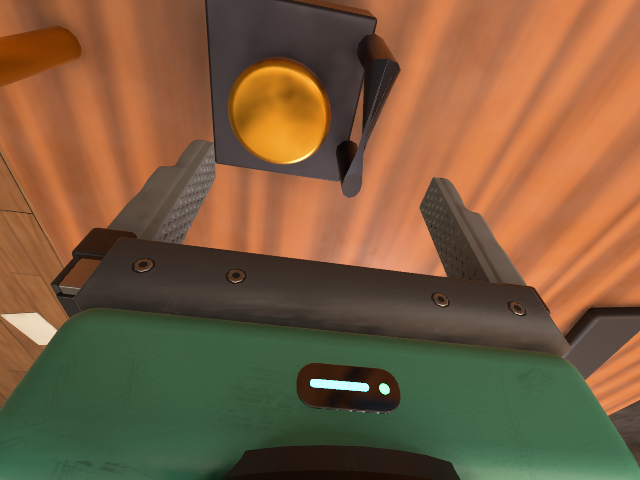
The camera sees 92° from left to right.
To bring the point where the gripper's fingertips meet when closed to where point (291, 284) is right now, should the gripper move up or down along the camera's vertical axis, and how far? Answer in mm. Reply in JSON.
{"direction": "down", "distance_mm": 43}

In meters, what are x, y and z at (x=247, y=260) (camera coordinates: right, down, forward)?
(-0.018, 0.005, 0.077)

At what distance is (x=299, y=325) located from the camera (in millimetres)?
67

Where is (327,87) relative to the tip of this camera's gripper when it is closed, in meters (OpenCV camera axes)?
(0.002, -0.058, 0.023)

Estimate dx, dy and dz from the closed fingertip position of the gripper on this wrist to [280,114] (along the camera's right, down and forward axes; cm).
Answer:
(-2.3, -3.4, 0.4)

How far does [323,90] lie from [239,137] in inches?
2.08

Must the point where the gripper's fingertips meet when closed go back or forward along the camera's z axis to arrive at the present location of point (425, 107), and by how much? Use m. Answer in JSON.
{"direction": "forward", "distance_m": 0.068}

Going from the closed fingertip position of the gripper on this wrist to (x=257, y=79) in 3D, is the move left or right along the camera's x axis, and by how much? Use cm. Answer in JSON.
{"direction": "left", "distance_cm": 3.3}

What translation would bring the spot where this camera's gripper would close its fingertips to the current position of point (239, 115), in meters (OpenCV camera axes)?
(-0.045, -0.034, 0.005)

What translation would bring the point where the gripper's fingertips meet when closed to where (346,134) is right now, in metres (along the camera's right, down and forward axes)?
(0.015, -0.036, 0.041)

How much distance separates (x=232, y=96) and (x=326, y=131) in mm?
52

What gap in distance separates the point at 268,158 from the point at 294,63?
5.2 cm

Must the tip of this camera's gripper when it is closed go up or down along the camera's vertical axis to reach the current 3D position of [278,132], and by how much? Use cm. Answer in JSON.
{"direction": "up", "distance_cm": 2.7}

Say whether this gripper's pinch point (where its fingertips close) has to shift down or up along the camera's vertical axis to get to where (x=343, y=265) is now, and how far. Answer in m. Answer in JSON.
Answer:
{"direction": "down", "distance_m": 0.040}

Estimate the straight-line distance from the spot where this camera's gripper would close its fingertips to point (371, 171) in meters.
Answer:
0.11

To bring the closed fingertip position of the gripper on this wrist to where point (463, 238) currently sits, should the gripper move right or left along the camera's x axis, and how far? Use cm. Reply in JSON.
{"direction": "right", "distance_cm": 5.6}

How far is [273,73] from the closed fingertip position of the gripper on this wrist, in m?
0.06

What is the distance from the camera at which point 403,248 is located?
322 millimetres

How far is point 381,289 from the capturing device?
77mm

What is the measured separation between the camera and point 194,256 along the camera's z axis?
0.246 ft
